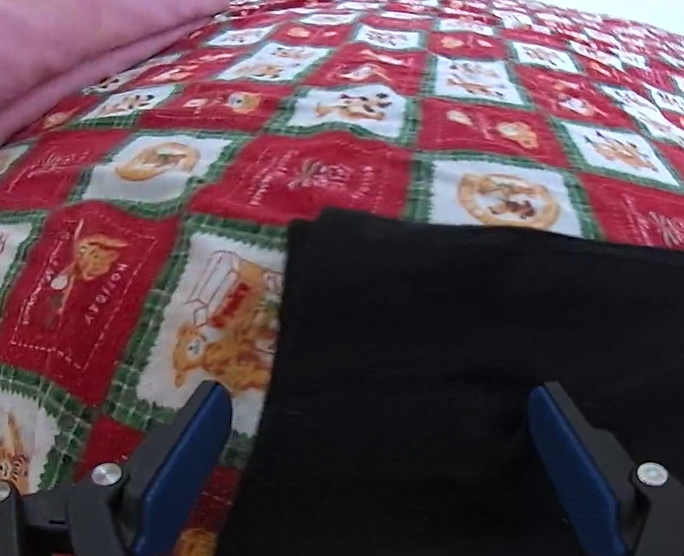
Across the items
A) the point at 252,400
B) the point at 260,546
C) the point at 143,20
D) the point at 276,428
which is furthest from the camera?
the point at 143,20

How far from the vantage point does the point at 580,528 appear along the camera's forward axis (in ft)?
0.212

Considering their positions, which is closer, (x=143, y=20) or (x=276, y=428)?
(x=276, y=428)

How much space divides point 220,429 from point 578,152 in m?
0.261

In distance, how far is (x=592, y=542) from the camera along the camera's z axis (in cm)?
5.9

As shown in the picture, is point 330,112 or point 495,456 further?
point 330,112

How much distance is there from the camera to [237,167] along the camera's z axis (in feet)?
0.726

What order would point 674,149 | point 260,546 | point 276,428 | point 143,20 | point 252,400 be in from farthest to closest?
point 143,20 → point 674,149 → point 252,400 → point 276,428 → point 260,546

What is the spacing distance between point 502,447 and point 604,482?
42 millimetres

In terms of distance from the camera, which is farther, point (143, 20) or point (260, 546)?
point (143, 20)

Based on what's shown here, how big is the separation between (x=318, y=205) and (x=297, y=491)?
130 millimetres

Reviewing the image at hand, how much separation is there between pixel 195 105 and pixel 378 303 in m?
0.238

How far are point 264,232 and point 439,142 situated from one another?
0.126 metres

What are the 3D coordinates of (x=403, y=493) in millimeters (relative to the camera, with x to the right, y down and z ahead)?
(15, 55, 98)

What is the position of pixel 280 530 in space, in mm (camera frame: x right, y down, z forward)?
(-16, 63, 93)

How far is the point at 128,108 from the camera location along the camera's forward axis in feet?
0.977

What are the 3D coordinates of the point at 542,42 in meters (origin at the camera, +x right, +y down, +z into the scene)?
(0.269, -0.325, 0.475)

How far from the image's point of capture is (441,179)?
0.211 meters

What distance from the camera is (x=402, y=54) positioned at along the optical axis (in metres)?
0.401

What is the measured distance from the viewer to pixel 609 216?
0.187m

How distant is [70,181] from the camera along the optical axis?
0.221 metres

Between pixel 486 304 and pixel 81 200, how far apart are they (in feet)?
0.699

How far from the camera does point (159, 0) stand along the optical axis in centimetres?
41.6
